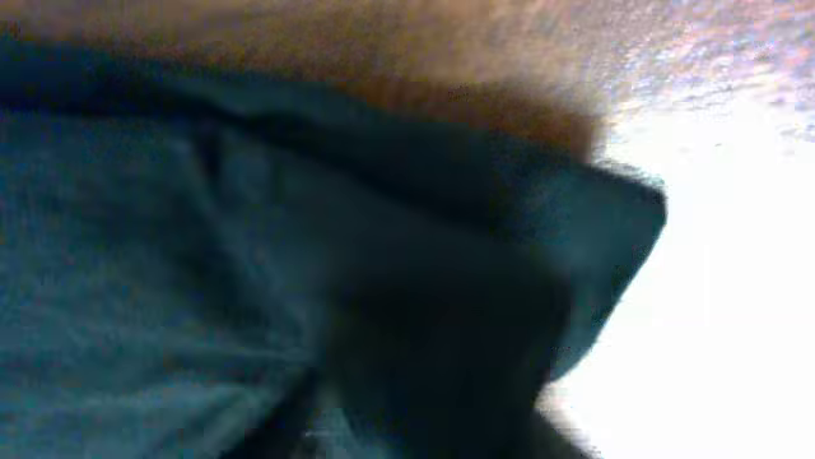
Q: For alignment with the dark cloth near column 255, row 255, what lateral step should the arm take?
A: 1.3 inches to the left
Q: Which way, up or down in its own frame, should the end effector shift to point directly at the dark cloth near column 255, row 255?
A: up
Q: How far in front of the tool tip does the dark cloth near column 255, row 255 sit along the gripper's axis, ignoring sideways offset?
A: roughly 0.4 inches
